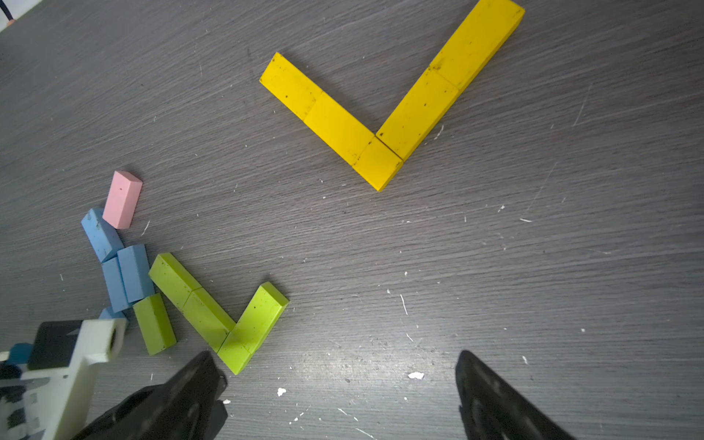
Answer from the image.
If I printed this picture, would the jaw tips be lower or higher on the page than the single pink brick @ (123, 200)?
lower
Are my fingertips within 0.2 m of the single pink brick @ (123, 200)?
no
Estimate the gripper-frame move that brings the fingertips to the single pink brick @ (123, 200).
0.268 m to the left, 0.024 m down, 0.214 m forward
